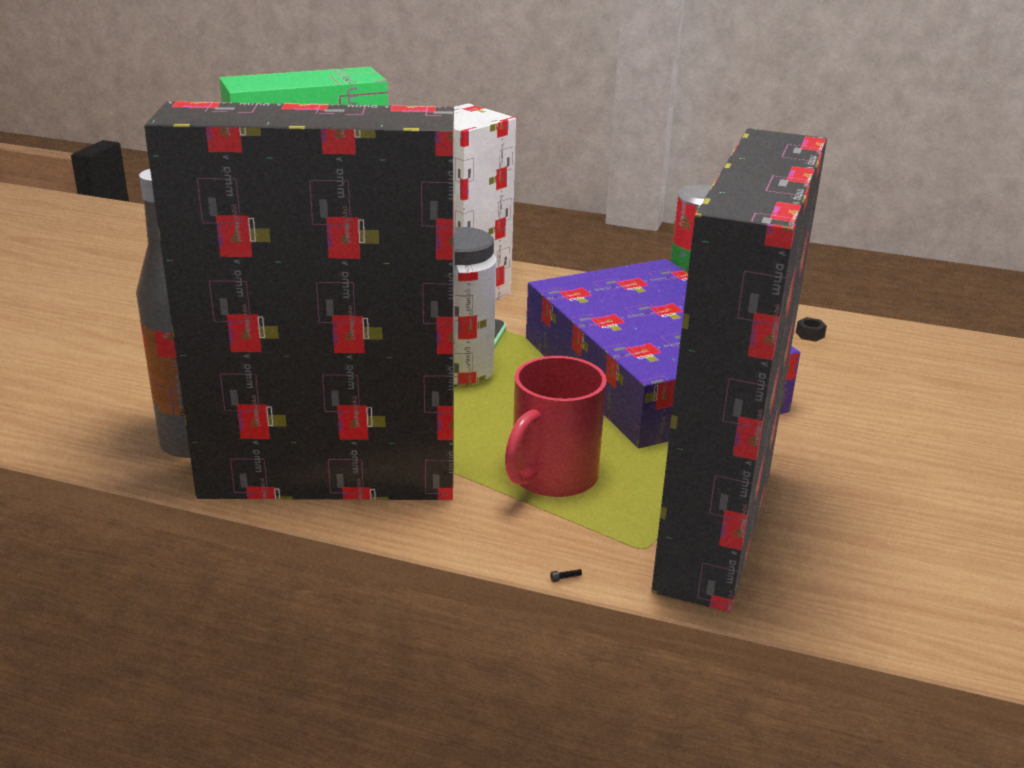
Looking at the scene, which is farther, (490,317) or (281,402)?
(490,317)

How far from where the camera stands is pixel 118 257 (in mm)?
1250

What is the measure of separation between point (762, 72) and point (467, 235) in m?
2.934

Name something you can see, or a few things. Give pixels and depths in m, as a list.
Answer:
- box [734,361]: 0.663 m
- nut [811,329]: 1.108 m

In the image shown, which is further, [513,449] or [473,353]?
[473,353]

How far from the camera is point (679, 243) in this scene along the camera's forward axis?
1109 mm

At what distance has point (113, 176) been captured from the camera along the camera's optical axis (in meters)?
2.929

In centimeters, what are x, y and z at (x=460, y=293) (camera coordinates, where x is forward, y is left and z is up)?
(95.8, 4.5, 7.9)

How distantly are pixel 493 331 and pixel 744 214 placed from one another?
0.404 metres

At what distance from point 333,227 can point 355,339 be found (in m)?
0.086

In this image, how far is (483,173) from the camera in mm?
1090

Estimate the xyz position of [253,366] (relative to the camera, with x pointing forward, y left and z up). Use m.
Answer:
(0.793, 0.187, 0.013)

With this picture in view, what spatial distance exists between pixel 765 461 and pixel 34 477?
571 millimetres

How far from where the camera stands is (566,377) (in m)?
0.889

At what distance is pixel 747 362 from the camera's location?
2.167ft

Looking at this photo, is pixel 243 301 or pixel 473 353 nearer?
pixel 243 301

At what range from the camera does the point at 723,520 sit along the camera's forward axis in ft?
2.357

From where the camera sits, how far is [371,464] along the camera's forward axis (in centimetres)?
83.8
